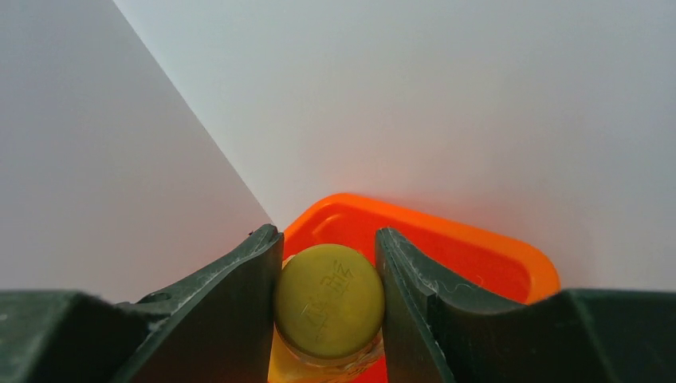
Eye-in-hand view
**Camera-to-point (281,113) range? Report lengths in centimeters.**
39.6 cm.

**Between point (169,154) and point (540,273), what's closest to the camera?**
Point (540,273).

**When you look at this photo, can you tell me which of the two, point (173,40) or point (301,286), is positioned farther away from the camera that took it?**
Point (173,40).

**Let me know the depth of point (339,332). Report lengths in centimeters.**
10.4 cm.

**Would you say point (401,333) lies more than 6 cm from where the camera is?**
Yes.

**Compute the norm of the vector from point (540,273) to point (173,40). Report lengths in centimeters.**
45.2 cm.

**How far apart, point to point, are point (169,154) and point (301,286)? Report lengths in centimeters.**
43.7 cm.

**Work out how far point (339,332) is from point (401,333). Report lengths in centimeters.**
2.0 cm.

